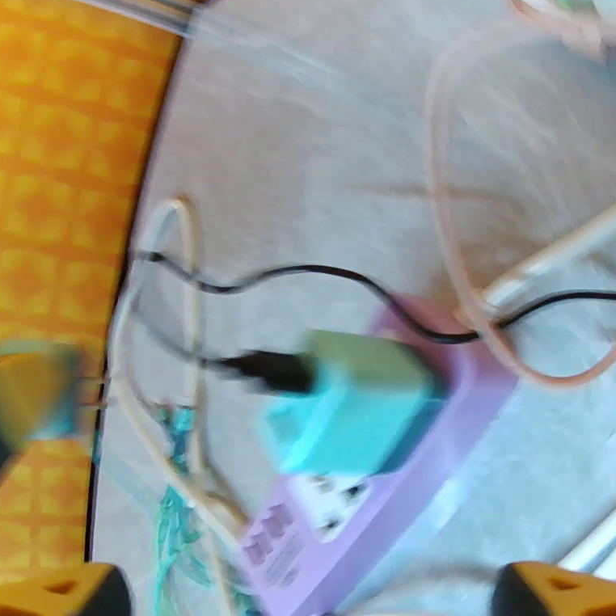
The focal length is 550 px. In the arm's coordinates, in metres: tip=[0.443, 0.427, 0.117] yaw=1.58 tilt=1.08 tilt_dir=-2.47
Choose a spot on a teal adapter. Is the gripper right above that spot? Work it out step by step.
Teal adapter: pixel (373, 402)
Going straight down, the gripper lands at: (555, 514)
Gap right in the image ~ -0.027 m
Gap up in the image ~ 0.039 m
Image right, in the arm's axes = (cos(yaw), sin(yaw)) = (cos(1.58), sin(1.58)) = (-0.009, 1.000)
Image up, in the arm's axes = (-sin(yaw), cos(yaw)) = (-1.000, -0.009)
Move = gap right * image right + gap up * image up = -0.027 * (-0.009, 1.000) + 0.039 * (-1.000, -0.009) = (-0.039, -0.027) m
Goal = tip + move = (0.443, 0.427) + (-0.039, -0.027) = (0.404, 0.400) m
Distance to move = sqrt((-0.039)**2 + (-0.027)**2) = 0.047 m
Lined up (within 0.02 m)? 0.047 >= 0.02, so no
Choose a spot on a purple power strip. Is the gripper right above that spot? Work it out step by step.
Purple power strip: pixel (301, 563)
Going straight down, the gripper lands at: (555, 514)
Gap right in the image ~ -0.102 m
Gap up in the image ~ -0.019 m
Image right, in the arm's axes = (cos(yaw), sin(yaw)) = (cos(1.58), sin(1.58)) = (-0.009, 1.000)
Image up, in the arm's axes = (-sin(yaw), cos(yaw)) = (-1.000, -0.009)
Move = gap right * image right + gap up * image up = -0.102 * (-0.009, 1.000) + (-0.019) * (-1.000, -0.009) = (0.020, -0.102) m
Goal = tip + move = (0.443, 0.427) + (0.020, -0.102) = (0.463, 0.325) m
Distance to move = sqrt(0.020**2 + (-0.102)**2) = 0.104 m
Lined up (within 0.02 m)? 0.104 >= 0.02, so no
